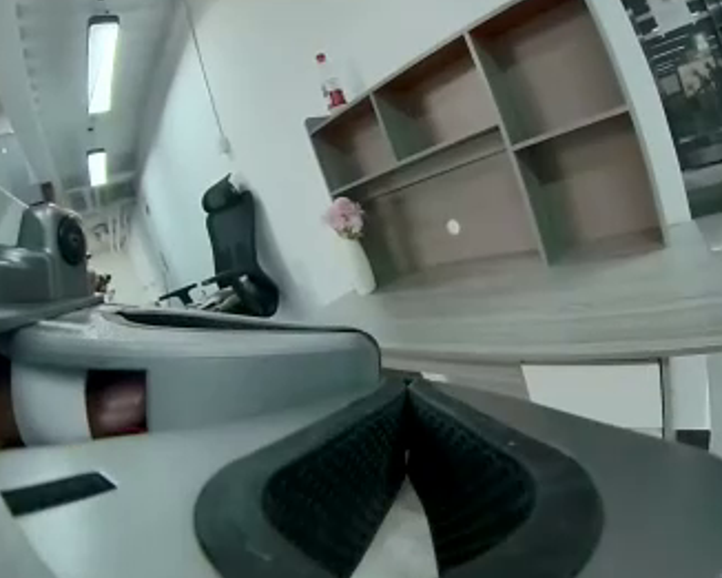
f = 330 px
### At what distance from the camera does the spot at pixel x=490, y=226 appear? Measure in metres. Answer in a sentence.
The spot at pixel x=490, y=226 lies at roughly 0.847m from the camera.

### Can you tell me which is farther away, the spot at pixel x=291, y=105 or the drawers at x=596, y=399? Answer in a sentence.
Of the spot at pixel x=291, y=105 and the drawers at x=596, y=399, the more remote from the camera is the spot at pixel x=291, y=105.

### Who's closer to the camera, the spot at pixel x=576, y=54 or the spot at pixel x=463, y=160? Answer in a sentence.
Of the spot at pixel x=576, y=54 and the spot at pixel x=463, y=160, nearest the camera position is the spot at pixel x=576, y=54.

